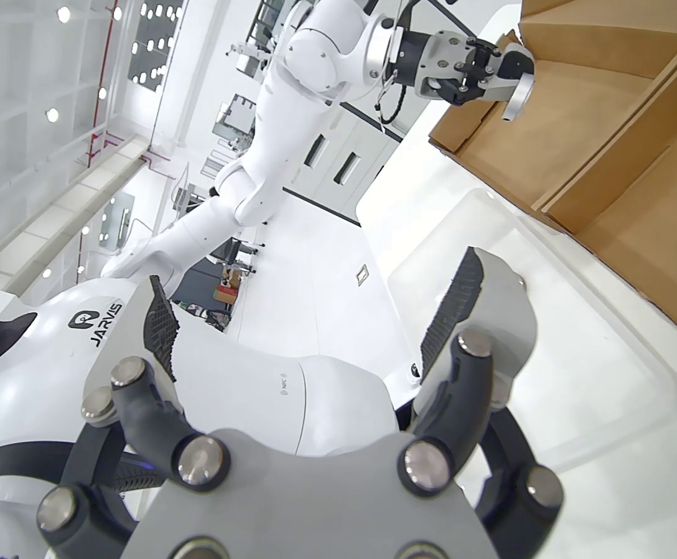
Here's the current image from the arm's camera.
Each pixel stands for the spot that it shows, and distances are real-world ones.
dist pixel (321, 250) to pixel (175, 92)?
Answer:
Somewhere around 471.5 centimeters.
dist pixel (428, 502) to pixel (59, 57)?
Answer:
Somewhere around 649.0 centimeters.
dist pixel (475, 387) to pixel (524, 249)?
Answer:
Somewhere around 42.0 centimeters.
